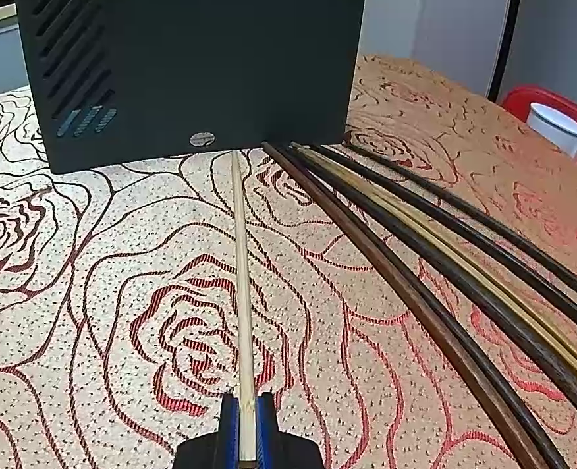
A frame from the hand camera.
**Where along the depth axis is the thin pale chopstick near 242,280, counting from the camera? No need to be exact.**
about 17 centimetres

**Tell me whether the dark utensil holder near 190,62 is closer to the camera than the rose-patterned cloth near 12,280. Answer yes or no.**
no

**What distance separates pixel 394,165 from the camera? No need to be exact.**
about 27 centimetres

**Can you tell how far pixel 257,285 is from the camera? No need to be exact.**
about 17 centimetres

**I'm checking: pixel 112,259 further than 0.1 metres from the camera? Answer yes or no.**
yes

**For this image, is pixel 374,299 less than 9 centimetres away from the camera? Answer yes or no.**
no

